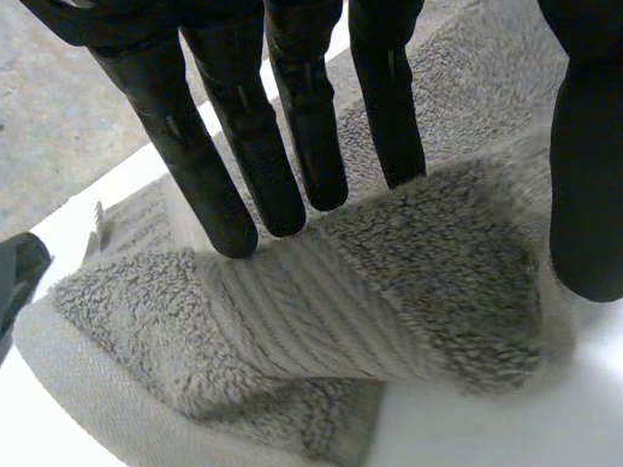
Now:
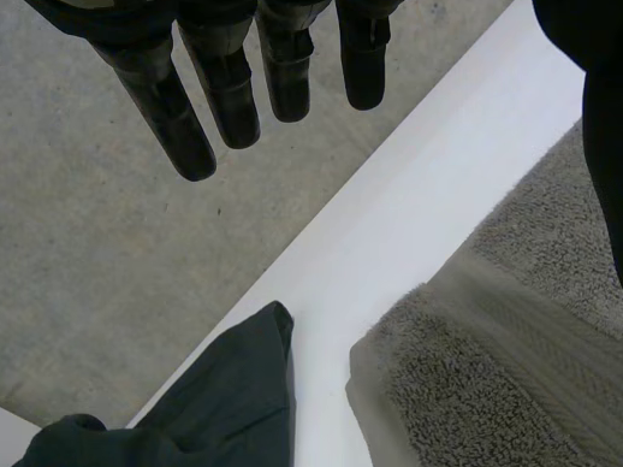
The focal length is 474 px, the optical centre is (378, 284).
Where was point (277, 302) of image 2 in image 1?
[31, 235]
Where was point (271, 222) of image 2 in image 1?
[72, 153]
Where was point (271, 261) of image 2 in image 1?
[68, 198]
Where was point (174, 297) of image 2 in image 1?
out of view
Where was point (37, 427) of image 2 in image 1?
out of view
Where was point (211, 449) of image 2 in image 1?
out of view
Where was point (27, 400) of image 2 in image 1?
out of view
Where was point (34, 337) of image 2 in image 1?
out of view
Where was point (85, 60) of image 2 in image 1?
out of view
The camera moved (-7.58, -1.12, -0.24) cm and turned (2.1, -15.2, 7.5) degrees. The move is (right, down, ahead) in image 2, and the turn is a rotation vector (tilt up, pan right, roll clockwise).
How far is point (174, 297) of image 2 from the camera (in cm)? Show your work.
In image 1: out of view, so can't triangulate
Depth by eye ≈ 63.5 cm
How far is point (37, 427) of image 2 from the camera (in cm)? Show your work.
In image 1: out of view, so can't triangulate
Depth by eye ≈ 59.5 cm
